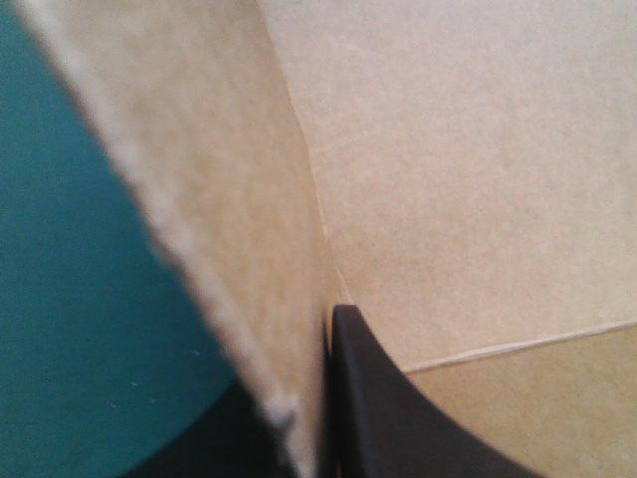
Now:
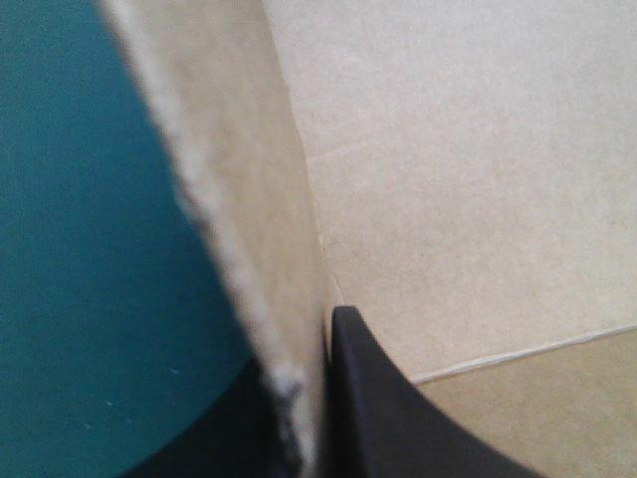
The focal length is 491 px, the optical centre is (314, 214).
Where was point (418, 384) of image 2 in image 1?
[424, 367]
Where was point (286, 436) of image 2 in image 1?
on the gripper
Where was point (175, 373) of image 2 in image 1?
[199, 359]
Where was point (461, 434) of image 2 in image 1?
on the gripper
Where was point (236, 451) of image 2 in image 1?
on the gripper
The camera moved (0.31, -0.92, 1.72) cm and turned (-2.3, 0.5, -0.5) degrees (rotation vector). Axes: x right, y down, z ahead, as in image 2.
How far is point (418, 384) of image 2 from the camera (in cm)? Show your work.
Match in image 1: (424, 367)
Lens distortion: small
Corrected for the turn = (424, 367) rotated by (2.3, -0.5, 0.5) degrees = (417, 346)
Shift in y = 346 − 384 = -38 px
Pixels from centre = 346 − 214 = 132 px
Depth = (focal length × move down − pixels from centre × move ahead) / shift = (491 × (-0.92) − 132 × 1.72) / (-38) = (-451.72 − 227.04) / (-38) = -678.76 / (-38) = 17.9 cm
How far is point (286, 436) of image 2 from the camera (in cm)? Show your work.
Match in image 1: it moves with the camera, so can't triangulate
Depth by eye ≈ 6.8 cm
